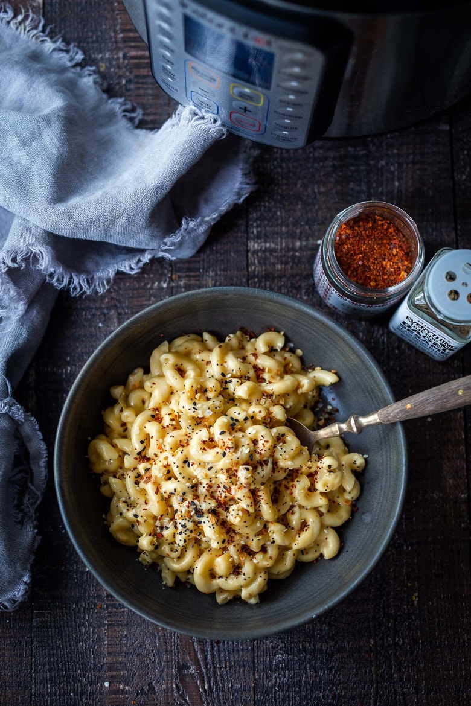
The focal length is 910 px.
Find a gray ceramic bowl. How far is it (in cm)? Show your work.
Position in the image: (348, 400)
Edge pixels: (224, 287), (238, 638)
Apparent size = sqrt((238 - 224)**2 + (638 - 287)**2) = 351 px
Actual size ~ 19.9 cm
Depth = focal length * actual size / apparent size = 910 * 19.9 / 351 = 51.6 cm
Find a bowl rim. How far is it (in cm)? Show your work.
Position in the image: (245, 627)
Edge pixels: (183, 294), (270, 633)
Apparent size = sqrt((270 - 183)**2 + (633 - 294)**2) = 350 px
Actual size ~ 19.0 cm
Depth = focal length * actual size / apparent size = 910 * 19.0 / 350 = 49.4 cm
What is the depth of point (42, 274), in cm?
54.8
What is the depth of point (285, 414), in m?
0.516
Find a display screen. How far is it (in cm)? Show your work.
Position in the image: (228, 54)
Edge pixels: (185, 31), (271, 75)
Apparent size = sqrt((271 - 185)**2 + (75 - 31)**2) = 97 px
Actual size ~ 4.6 cm
Depth = focal length * actual size / apparent size = 910 * 4.6 / 97 = 43.2 cm
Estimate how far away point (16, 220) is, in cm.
53.7
